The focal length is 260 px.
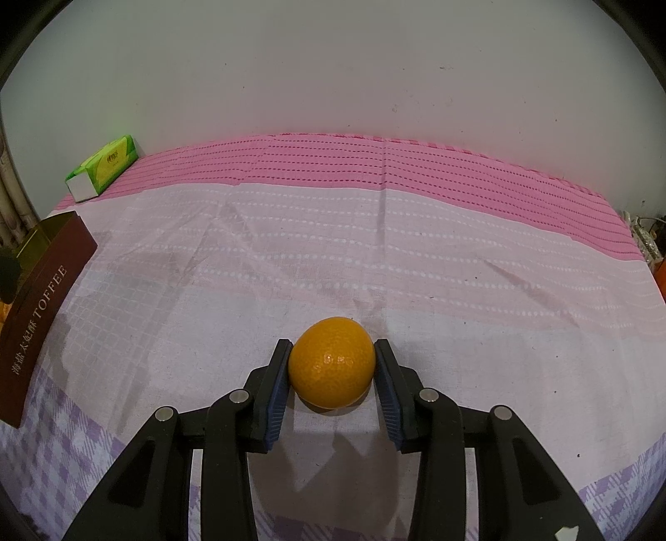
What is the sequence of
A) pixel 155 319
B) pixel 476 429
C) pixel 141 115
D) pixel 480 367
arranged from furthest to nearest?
pixel 141 115, pixel 155 319, pixel 480 367, pixel 476 429

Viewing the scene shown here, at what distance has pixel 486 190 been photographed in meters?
0.231

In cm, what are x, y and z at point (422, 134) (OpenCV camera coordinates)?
(12.6, -20.3, 29.3)

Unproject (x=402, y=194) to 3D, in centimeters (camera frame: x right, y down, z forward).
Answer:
(6.4, -7.8, 21.4)

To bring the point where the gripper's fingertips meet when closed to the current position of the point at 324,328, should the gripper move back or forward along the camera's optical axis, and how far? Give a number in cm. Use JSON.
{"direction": "back", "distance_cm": 2.7}

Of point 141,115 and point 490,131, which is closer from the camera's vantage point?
point 490,131

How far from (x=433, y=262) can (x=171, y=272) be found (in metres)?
0.186

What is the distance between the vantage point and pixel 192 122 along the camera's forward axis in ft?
1.018

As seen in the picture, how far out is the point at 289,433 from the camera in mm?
99

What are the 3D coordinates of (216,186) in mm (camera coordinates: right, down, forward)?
(-121, -101, 237)

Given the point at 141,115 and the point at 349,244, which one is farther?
the point at 141,115

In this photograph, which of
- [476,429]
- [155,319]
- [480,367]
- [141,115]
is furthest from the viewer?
[141,115]

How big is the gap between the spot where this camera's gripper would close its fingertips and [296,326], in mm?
24

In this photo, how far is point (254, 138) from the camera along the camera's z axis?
313 mm

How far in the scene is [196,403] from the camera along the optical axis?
0.346ft

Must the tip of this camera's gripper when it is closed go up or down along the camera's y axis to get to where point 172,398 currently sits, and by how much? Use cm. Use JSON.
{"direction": "down", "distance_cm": 2.5}

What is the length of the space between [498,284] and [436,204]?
9.3cm

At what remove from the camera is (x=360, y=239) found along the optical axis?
17.7 cm

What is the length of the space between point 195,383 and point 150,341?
1.83 inches

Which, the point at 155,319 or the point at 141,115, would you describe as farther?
the point at 141,115

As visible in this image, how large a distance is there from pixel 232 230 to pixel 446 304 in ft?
0.536

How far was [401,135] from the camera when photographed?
30.1 cm

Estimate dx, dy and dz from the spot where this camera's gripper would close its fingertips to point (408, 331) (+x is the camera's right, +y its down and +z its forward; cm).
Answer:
(4.1, -1.0, 0.2)

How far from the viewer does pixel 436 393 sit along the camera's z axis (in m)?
0.074

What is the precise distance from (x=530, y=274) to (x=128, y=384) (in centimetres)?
28.6

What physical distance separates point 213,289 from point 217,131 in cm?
31.4

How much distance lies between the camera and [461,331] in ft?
0.425
